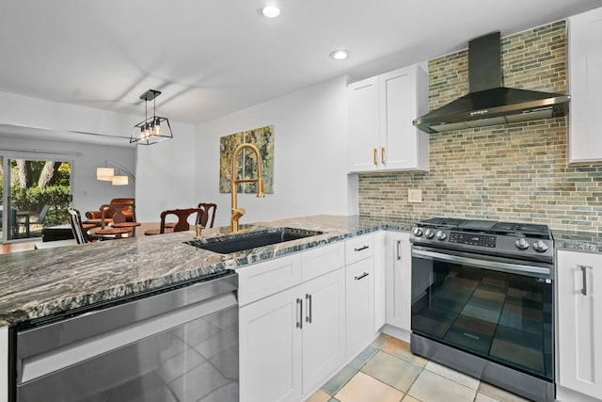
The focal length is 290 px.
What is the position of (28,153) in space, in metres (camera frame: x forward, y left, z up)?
(6.52, 6.18, 1.07)

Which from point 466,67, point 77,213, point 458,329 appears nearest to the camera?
point 458,329

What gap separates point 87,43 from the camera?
7.86 ft

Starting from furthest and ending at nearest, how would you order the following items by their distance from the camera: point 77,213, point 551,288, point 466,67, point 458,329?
1. point 77,213
2. point 466,67
3. point 458,329
4. point 551,288

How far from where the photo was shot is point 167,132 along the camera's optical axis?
512 centimetres

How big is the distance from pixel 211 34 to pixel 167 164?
11.0ft

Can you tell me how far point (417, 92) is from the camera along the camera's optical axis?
2451 mm

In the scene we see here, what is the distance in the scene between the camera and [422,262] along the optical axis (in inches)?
79.6

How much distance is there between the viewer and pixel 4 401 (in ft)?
2.23

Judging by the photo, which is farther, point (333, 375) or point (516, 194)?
point (516, 194)

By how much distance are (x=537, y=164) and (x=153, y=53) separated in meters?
3.27

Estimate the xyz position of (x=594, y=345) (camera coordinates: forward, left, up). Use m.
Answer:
(1.48, -1.52, -0.75)

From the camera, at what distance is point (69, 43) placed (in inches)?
94.3

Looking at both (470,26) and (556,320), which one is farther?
(470,26)

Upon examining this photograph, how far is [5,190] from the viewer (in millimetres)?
6141

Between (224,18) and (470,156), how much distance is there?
2.22 meters

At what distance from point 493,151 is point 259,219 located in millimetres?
2907

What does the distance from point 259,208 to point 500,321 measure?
10.00 ft

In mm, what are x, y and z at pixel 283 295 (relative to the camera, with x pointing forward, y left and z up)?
(1421, 86, -466)

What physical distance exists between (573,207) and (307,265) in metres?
1.91

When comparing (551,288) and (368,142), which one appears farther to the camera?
(368,142)

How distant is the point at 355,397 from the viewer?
5.48ft

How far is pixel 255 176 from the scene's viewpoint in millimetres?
4098
